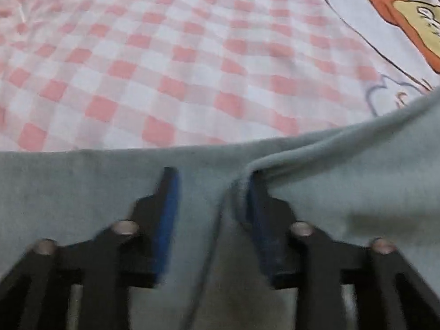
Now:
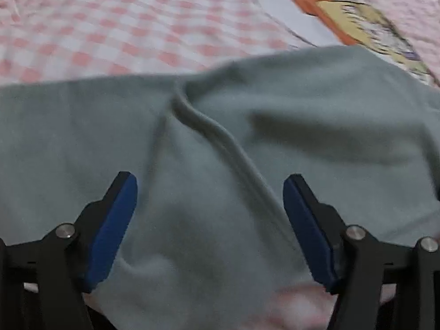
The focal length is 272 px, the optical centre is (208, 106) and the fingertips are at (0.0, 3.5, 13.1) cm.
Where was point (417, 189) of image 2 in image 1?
out of view
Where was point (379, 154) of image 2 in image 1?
out of view
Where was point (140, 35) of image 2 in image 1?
[185, 61]
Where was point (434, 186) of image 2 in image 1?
out of view
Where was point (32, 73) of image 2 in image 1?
[34, 131]
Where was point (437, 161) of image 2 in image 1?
out of view
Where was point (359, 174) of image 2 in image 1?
out of view
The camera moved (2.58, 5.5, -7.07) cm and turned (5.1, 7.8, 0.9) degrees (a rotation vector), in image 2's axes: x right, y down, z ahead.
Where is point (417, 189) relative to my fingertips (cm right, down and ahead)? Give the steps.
Match in image 1: out of view, so can't triangulate
Depth by eye ≈ 19.4 cm
Right of the camera ≈ 20.0 cm
Down from the camera ≈ 7.9 cm
Offset = (right, down, depth) - fingertips = (20.0, 7.9, 19.4) - (0.0, 3.5, 13.1) = (20.0, 4.4, 6.3) cm
If I closed now, would that point be between the fingertips? no
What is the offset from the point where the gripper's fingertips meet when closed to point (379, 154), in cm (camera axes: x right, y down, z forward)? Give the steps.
Match in image 1: out of view, so can't triangulate
Depth by eye ≈ 20.9 cm
Right of the camera ≈ 15.5 cm
Down from the camera ≈ 4.4 cm
Offset = (right, down, depth) - fingertips = (15.5, 4.4, 20.9) - (0.0, 3.5, 13.1) = (15.5, 0.9, 7.8) cm
If I closed now, would that point be between the fingertips? no
